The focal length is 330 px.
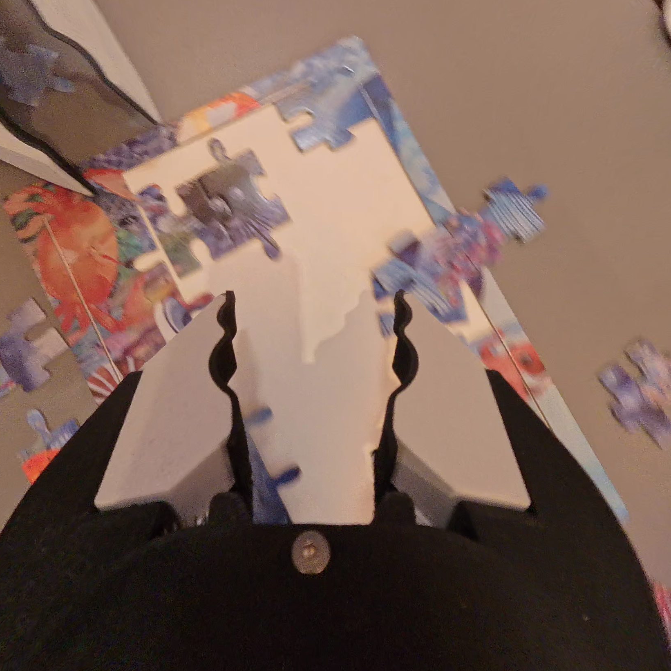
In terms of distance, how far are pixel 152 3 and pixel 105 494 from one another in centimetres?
25.7

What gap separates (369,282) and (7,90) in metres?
0.23

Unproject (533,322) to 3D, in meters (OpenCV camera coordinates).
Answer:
(0.106, -0.008, 0.184)

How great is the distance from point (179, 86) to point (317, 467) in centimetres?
22.3

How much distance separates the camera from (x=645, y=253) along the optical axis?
0.625 ft

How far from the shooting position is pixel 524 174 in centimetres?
18.8

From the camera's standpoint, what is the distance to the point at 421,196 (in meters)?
0.18

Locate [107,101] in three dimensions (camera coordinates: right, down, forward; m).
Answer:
(-0.128, -0.132, 0.172)

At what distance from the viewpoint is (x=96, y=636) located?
41mm

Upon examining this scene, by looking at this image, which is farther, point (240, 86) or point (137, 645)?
point (240, 86)

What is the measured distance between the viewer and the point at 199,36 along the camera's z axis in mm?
177

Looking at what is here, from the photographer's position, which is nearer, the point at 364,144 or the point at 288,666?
the point at 288,666

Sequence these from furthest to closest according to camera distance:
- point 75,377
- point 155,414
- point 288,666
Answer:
point 75,377, point 155,414, point 288,666

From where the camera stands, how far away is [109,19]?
0.17 metres

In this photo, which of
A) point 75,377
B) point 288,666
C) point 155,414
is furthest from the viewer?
point 75,377

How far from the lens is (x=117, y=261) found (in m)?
0.17

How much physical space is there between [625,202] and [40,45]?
0.34 m

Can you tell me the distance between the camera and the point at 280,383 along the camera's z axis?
0.17m

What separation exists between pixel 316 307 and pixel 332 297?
0.033 feet

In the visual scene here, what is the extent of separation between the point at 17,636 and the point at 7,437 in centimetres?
17.4

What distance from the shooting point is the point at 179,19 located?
0.580 ft

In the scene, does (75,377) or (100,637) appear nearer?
(100,637)

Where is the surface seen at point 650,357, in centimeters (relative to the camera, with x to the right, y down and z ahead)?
(16.7, 1.1, 18.7)
